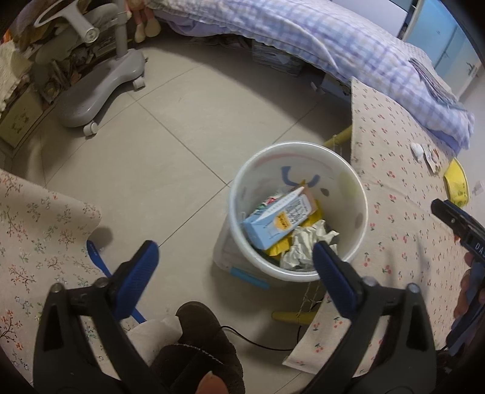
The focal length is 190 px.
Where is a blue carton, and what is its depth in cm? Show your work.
Location: (279, 221)
Edges: (271, 203), (290, 232)
Apparent span = sqrt((290 - 271)**2 + (232 - 203)**2) = 35 px
Actual span ~ 5.2 cm
Depth = focal length * actual span / apparent span = 190 * 5.2 / 35 = 28.2 cm
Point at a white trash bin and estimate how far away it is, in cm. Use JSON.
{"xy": [299, 209], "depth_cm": 27.7}
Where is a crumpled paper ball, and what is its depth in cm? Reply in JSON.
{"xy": [306, 246], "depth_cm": 24.6}
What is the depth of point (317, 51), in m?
0.425
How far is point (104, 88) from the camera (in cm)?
59.3
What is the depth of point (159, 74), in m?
0.767
